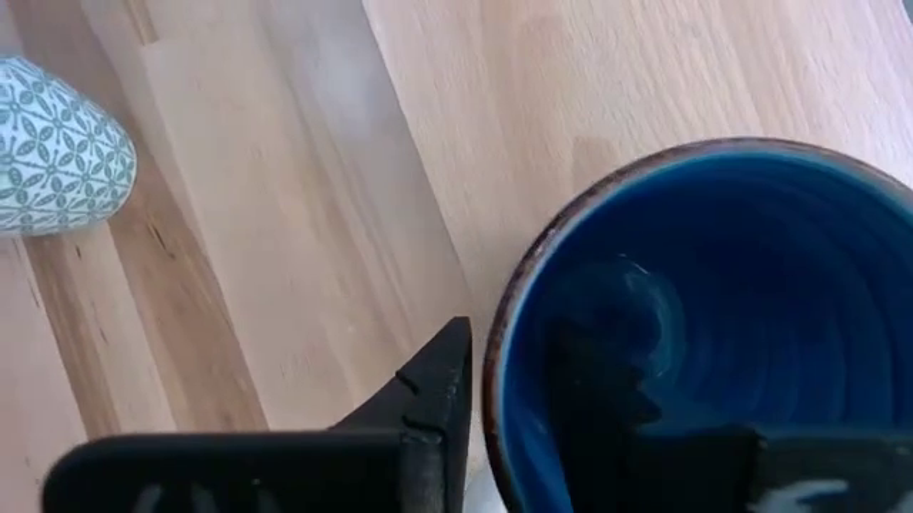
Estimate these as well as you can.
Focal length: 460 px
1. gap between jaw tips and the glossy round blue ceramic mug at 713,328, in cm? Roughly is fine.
8 cm
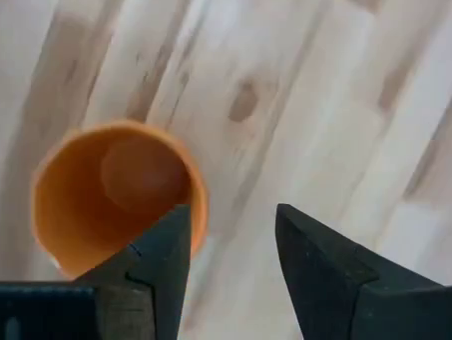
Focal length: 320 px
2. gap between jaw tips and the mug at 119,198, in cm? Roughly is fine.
17 cm
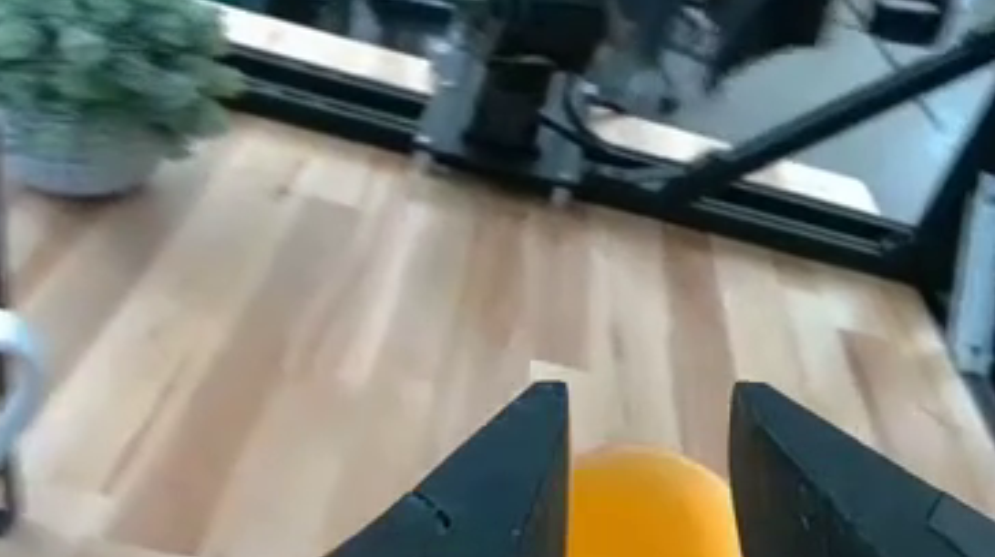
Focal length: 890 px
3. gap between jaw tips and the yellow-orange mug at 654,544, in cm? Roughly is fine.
24 cm
